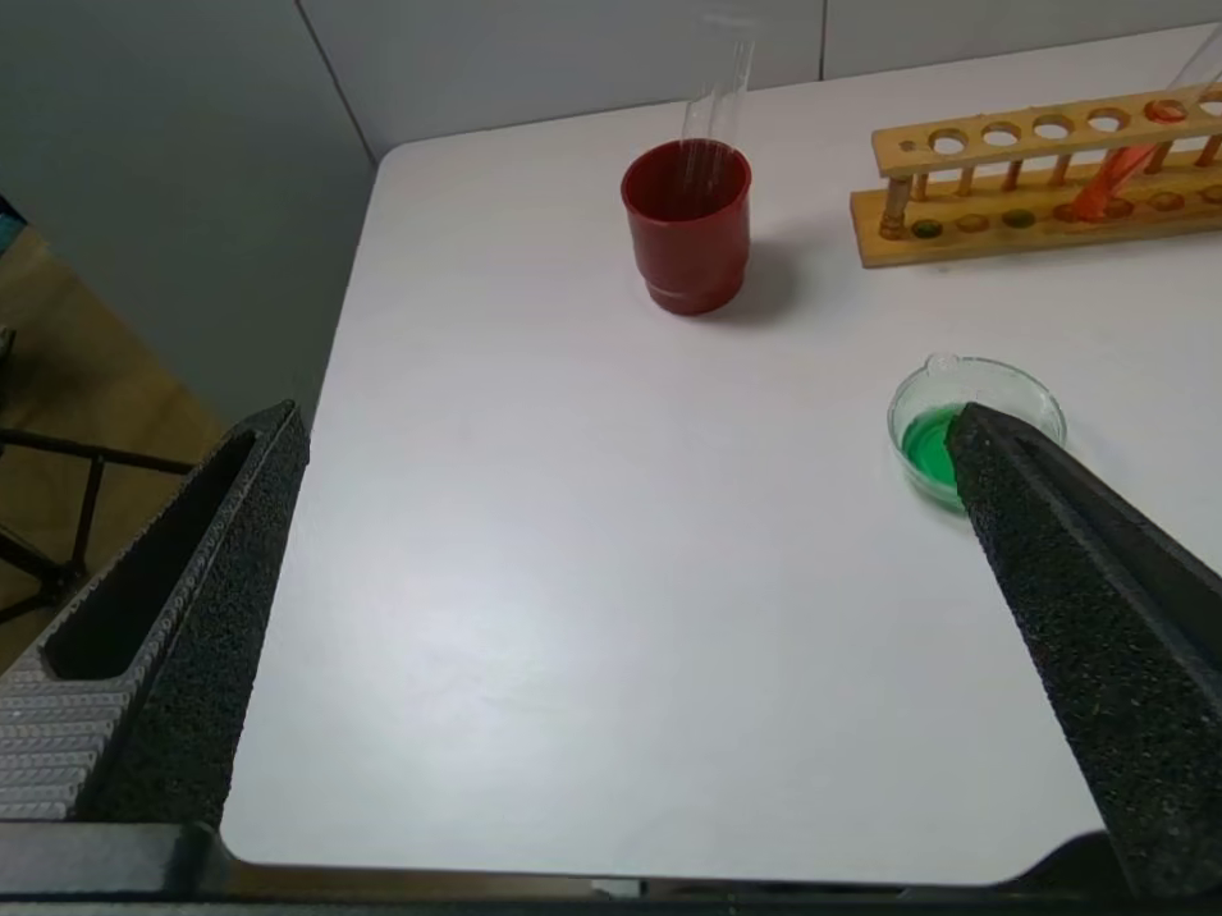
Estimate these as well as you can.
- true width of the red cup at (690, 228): 0.074 m
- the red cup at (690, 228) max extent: 0.114 m
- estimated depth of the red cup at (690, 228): 0.503 m
